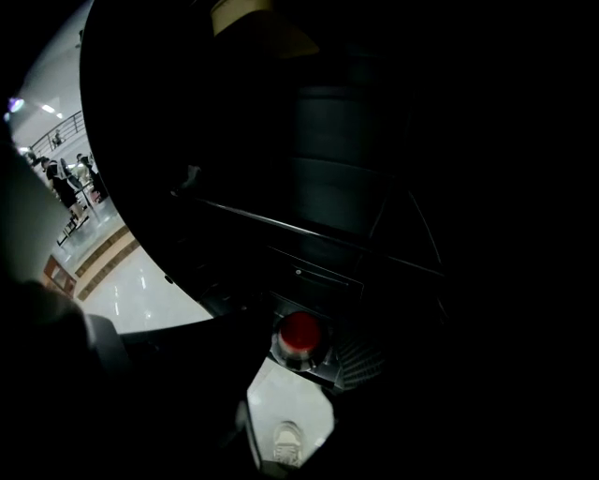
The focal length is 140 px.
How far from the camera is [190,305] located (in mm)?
660

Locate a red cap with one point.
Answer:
(300, 333)
